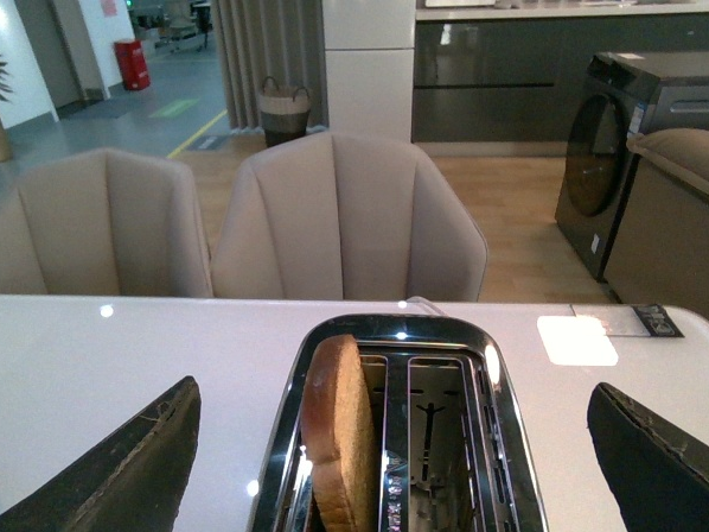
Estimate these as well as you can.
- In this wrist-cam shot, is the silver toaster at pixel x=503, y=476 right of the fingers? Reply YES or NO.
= YES.
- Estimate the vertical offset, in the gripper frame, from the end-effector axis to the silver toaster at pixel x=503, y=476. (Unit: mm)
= 151 down
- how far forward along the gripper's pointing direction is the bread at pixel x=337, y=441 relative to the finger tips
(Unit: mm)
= 97
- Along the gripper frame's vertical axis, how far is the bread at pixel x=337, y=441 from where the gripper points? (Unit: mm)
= 121 down
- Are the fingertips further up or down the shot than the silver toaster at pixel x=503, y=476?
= Up.
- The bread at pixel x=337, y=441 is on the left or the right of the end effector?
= left
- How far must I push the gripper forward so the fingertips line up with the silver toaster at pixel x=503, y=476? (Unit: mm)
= 99
